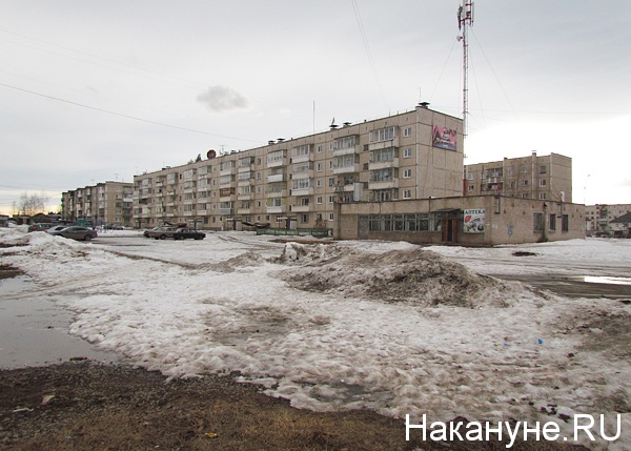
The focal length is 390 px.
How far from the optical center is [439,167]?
5775cm

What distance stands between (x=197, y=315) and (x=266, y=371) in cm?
355

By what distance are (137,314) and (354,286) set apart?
18.4ft

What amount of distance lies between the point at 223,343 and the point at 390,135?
182ft

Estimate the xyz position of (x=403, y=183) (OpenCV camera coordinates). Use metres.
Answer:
(12.90, -6.18, 56.94)

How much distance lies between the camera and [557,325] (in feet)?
23.6

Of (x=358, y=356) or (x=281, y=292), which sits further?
(x=281, y=292)

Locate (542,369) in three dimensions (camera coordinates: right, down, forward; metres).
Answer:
(2.91, 1.85, 4.98)

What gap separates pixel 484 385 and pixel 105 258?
21111 mm

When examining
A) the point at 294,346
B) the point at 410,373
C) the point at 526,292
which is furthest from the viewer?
the point at 526,292

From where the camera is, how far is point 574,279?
14844mm

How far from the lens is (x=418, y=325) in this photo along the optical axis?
24.0ft

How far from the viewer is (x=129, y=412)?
147 inches

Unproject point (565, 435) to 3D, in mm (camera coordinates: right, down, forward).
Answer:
(2169, 1827, 3365)

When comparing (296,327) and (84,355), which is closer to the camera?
(84,355)

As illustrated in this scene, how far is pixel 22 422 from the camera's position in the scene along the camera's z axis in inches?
139

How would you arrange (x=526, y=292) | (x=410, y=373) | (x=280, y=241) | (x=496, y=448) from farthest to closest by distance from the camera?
(x=280, y=241), (x=526, y=292), (x=410, y=373), (x=496, y=448)

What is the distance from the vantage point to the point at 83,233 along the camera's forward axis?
42000mm

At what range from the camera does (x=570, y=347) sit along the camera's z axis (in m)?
5.87

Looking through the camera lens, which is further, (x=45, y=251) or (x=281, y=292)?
(x=45, y=251)

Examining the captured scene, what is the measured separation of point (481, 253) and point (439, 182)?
31.5 metres

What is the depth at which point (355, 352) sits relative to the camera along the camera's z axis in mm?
5648

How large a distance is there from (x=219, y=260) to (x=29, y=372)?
17.1 meters
